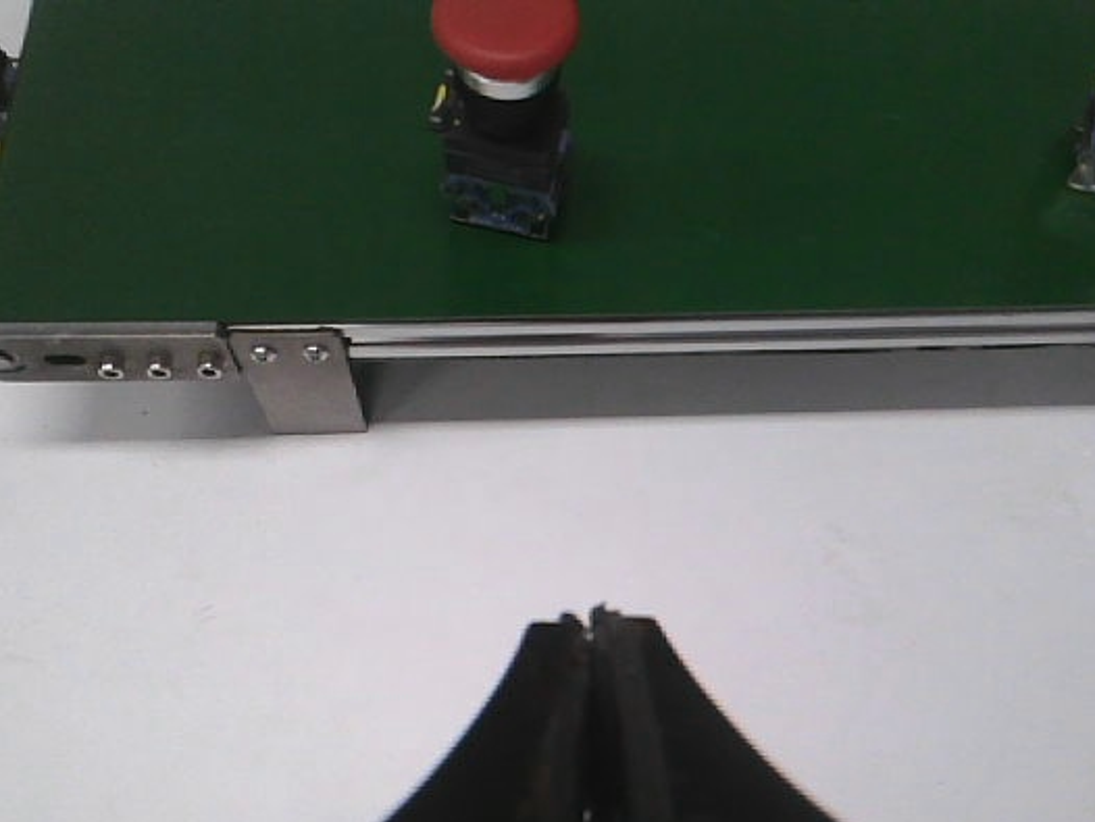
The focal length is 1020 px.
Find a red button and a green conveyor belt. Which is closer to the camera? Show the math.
Red button: at (502, 40), depth: about 26.5 cm
Green conveyor belt: at (223, 161), depth: about 32.9 cm
Comparison: 26.5 < 32.9
Closer: red button
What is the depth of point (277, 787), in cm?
31.7
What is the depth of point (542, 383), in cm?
38.1
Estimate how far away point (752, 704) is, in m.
0.34
